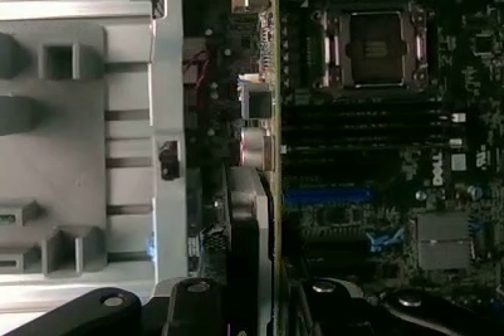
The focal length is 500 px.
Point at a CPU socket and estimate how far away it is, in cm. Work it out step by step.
Location: (373, 44)
Edges: (325, 48), (425, 45)
Apparent size = √((425 - 325)² + (48 - 45)²) = 100 px
Physical size ≈ 8.3 cm
Distance = focal length · physical size / apparent size = 500 · 8.3 / 100 = 41.5 cm
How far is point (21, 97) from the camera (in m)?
0.40
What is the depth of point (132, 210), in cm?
41.7
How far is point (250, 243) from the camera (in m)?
0.14
